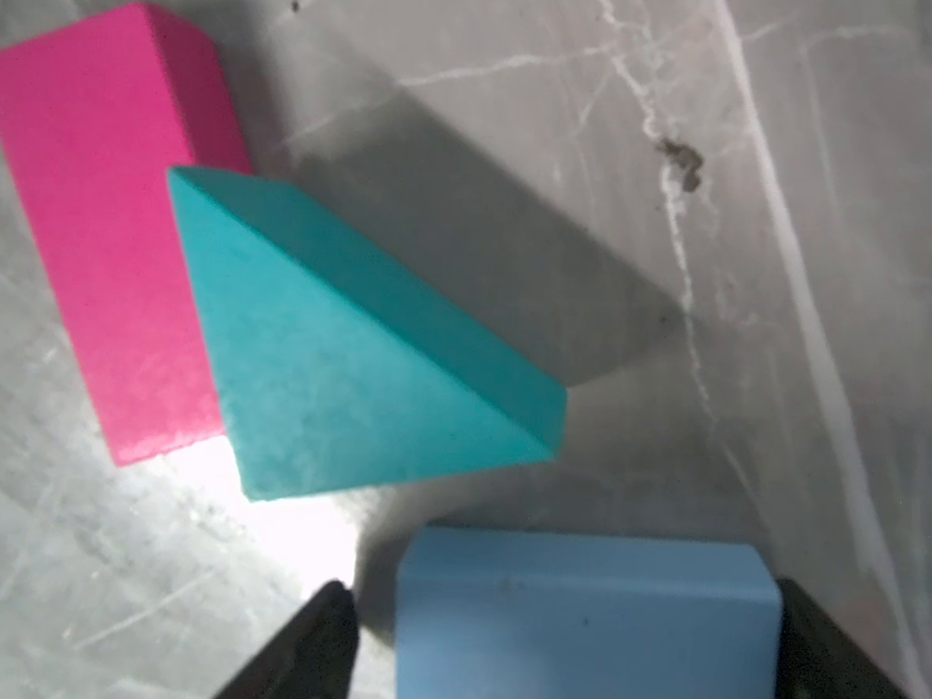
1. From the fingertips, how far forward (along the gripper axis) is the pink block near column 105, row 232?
11 mm
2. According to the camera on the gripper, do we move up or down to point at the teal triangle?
up
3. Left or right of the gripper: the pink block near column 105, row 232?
left
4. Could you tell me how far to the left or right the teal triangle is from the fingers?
27 mm to the left
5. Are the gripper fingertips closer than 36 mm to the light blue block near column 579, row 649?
yep
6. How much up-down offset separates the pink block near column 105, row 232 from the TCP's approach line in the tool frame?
64 mm up
